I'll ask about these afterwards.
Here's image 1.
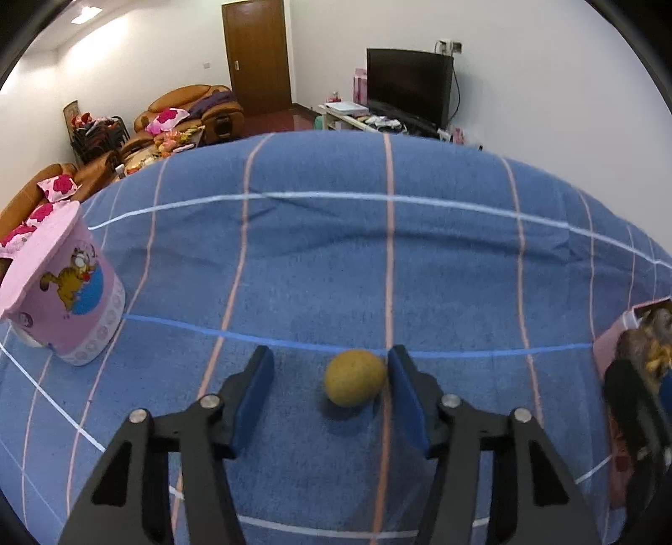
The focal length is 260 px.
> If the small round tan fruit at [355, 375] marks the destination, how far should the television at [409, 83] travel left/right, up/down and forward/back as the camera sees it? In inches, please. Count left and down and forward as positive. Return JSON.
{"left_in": 18.1, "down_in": 47.8, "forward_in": -39.1}
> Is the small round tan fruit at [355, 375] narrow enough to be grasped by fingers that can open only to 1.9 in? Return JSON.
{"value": true}
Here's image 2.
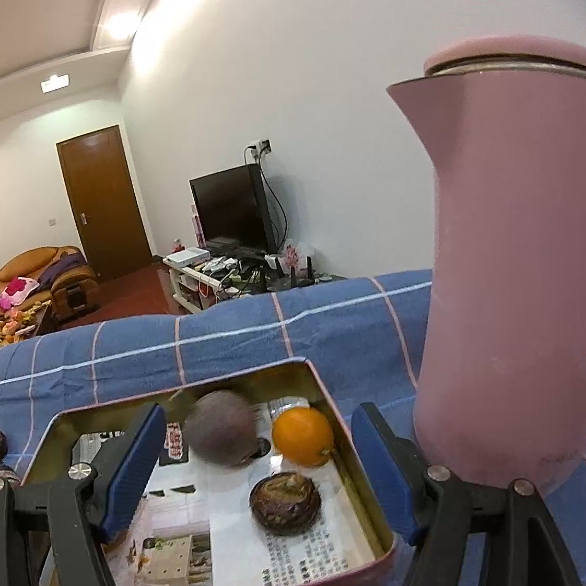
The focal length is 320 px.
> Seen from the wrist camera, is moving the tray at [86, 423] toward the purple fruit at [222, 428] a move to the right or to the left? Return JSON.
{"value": "right"}
